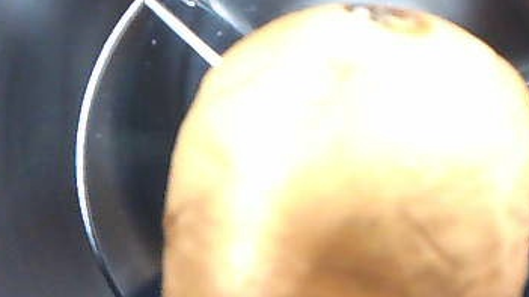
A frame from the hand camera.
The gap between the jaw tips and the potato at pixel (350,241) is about 5.3 cm.
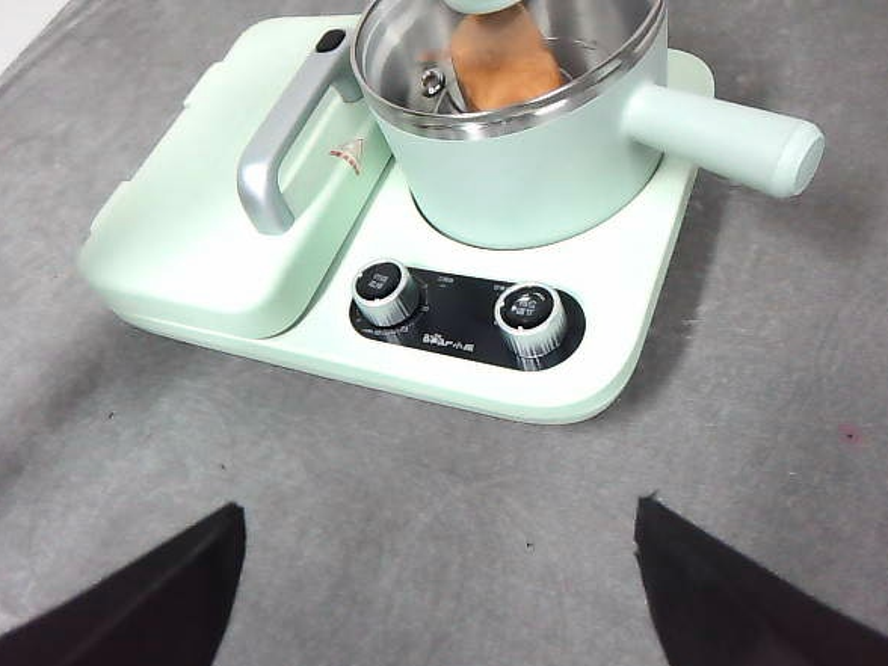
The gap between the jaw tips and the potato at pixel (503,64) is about 27.2 cm.
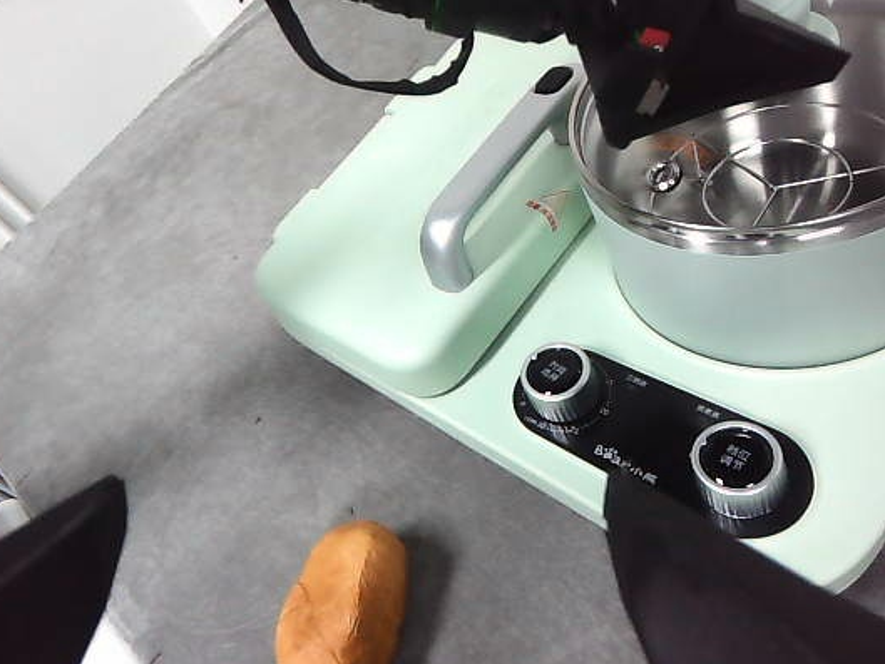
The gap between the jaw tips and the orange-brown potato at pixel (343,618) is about 26.1 cm.
